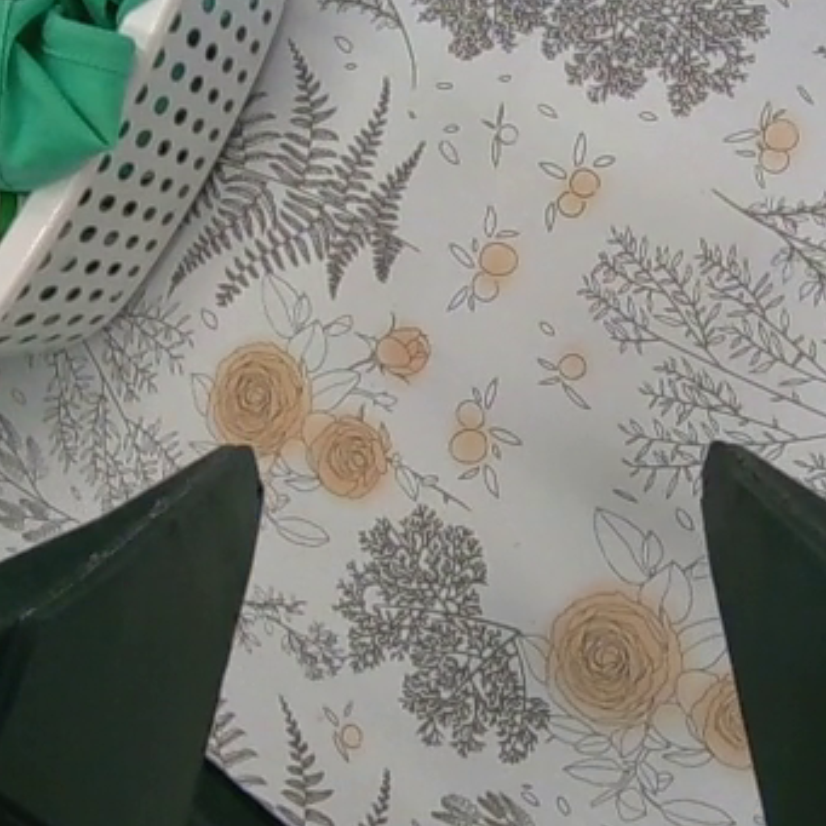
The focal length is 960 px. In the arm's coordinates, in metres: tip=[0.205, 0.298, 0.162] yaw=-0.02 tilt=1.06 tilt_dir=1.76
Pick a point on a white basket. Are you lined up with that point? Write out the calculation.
White basket: at (64, 272)
Where the gripper would land if lowered vertically: (649, 478)
Gap right in the image ~ -0.171 m
Gap up in the image ~ 0.063 m
Image right, in the arm's axes = (cos(yaw), sin(yaw)) = (cos(-0.02), sin(-0.02)) = (1.000, -0.020)
Image up, in the arm's axes = (-sin(yaw), cos(yaw)) = (0.020, 1.000)
Move = gap right * image right + gap up * image up = -0.171 * (1.000, -0.020) + 0.063 * (0.020, 1.000) = (-0.170, 0.066) m
New position = tip + move = (0.205, 0.298) + (-0.170, 0.066) = (0.035, 0.364) m
Distance to move = sqrt((-0.170)**2 + 0.066**2) = 0.182 m
Lined up (within 0.02 m)? 0.182 >= 0.02, so no
